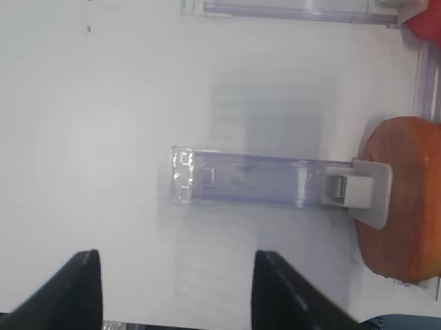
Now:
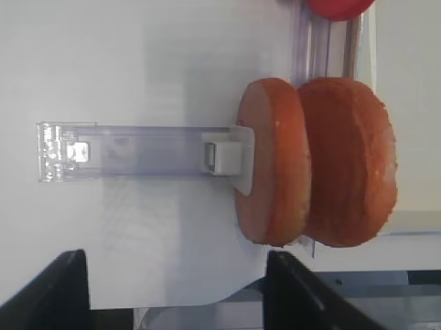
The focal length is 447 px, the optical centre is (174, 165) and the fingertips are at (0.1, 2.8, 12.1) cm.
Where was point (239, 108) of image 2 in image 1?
[364, 145]
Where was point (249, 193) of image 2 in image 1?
[382, 226]
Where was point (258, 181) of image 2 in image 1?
[396, 215]
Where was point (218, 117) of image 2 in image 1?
[339, 152]
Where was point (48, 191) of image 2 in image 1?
[175, 211]
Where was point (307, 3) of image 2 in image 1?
[438, 48]
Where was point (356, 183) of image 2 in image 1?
out of view
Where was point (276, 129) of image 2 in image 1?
[425, 164]
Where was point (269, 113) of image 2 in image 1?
[415, 149]
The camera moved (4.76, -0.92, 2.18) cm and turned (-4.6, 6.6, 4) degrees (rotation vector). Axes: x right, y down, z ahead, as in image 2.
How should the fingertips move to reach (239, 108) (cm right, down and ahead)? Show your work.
Match in image 1: (364, 145)
Lens distortion: small
Without the rotation = (364, 145) rotated by (4.6, -6.6, -4) degrees = (304, 99)
Shift in x = 304 − 239 = 65 px
Pixels from centre = 304 − 174 = 130 px
Depth = (focal length × move right − pixels from centre × move ahead) / shift = (447 × 4.76 − 130 × 2.18) / 65 = (2127.72 − 283.4) / 65 = 1844.32 / 65 = 28.4 cm
Right of the camera = (x − centre x) × depth / focal length = (239 − 174) × 28.4 / 447 = 4.1 cm
Down from the camera = (y − centre y) × depth / focal length = (108 − 165) × 28.4 / 447 = -3.6 cm
From the fingertips = (right, down, depth) − fingertips = (4.1, -3.6, 28.4) − (0.1, 2.8, 12.1) = (4.0, -6.4, 16.3) cm
Between the fingers? no
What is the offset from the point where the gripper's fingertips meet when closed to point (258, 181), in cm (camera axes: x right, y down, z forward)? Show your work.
Match in image 1: (396, 215)
Lens distortion: small
Without the rotation = (396, 215) rotated by (4.6, -6.6, -4) degrees = (336, 164)
Shift in x = 336 − 258 = 78 px
Pixels from centre = 336 − 174 = 162 px
Depth = (focal length × move right − pixels from centre × move ahead) / shift = (447 × 4.76 − 162 × 2.18) / 78 = (2127.72 − 353.16) / 78 = 1774.56 / 78 = 22.8 cm
Right of the camera = (x − centre x) × depth / focal length = (258 − 174) × 22.8 / 447 = 4.3 cm
Down from the camera = (y − centre y) × depth / focal length = (181 − 165) × 22.8 / 447 = 0.8 cm
From the fingertips = (right, down, depth) − fingertips = (4.3, 0.8, 22.8) − (0.1, 2.8, 12.1) = (4.2, -2.0, 10.7) cm
Between the fingers? no
